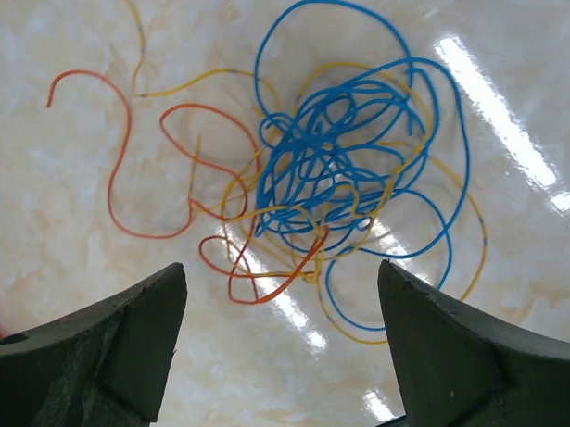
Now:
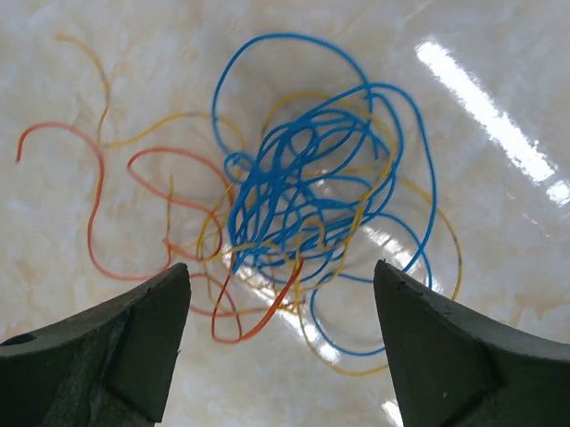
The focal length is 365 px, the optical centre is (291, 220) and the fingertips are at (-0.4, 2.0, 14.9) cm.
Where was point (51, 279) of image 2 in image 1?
[66, 231]
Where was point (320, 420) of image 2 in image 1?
[321, 391]
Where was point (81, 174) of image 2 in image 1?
[107, 127]
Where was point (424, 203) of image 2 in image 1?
[452, 183]
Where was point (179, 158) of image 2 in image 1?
[210, 118]
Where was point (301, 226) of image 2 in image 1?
[333, 193]
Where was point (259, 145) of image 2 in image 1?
[296, 111]
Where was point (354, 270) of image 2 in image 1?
[374, 245]
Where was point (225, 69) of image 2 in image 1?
[270, 29]
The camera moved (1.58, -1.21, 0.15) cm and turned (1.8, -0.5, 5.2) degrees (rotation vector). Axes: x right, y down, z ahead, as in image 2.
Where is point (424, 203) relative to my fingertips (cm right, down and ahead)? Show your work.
In image 1: (452, 183)
Lens distortion: small
With the camera's turn undone = (452, 183) rotated by (-1.8, 0.5, -5.2) degrees = (452, 180)
Shift in x = 452 - 424 = 28 px
Pixels from centre = 452 - 291 = 161 px
Depth = (focal length · move right - pixels from centre · move ahead) / shift = (365 · 1.58 - 161 · 0.15) / 28 = (576.7 - 24.15) / 28 = 552.55 / 28 = 19.7 cm
Right of the camera = (x - centre x) · depth / focal length = (424 - 291) · 19.7 / 365 = 7.2 cm
Down from the camera = (y - centre y) · depth / focal length = (203 - 220) · 19.7 / 365 = -0.9 cm
From the fingertips = (right, down, depth) - fingertips = (7.2, -0.9, 19.7) - (-0.4, 2.0, 14.9) = (7.6, -2.9, 4.8) cm
Between the fingers? no
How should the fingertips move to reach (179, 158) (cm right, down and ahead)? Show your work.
In image 1: (210, 118)
Lens distortion: small
With the camera's turn undone = (210, 118) rotated by (-1.8, 0.5, -5.2) degrees = (206, 138)
Shift in x = 206 - 179 = 27 px
Pixels from centre = 206 - 291 = -85 px
Depth = (focal length · move right - pixels from centre · move ahead) / shift = (365 · 1.58 - (-85) · 0.15) / 27 = (576.7 - (-12.75)) / 27 = 589.45 / 27 = 21.8 cm
Right of the camera = (x - centre x) · depth / focal length = (179 - 291) · 21.8 / 365 = -6.7 cm
Down from the camera = (y - centre y) · depth / focal length = (158 - 220) · 21.8 / 365 = -3.7 cm
From the fingertips = (right, down, depth) - fingertips = (-6.7, -3.7, 21.8) - (-0.4, 2.0, 14.9) = (-6.3, -5.7, 6.9) cm
Between the fingers? no
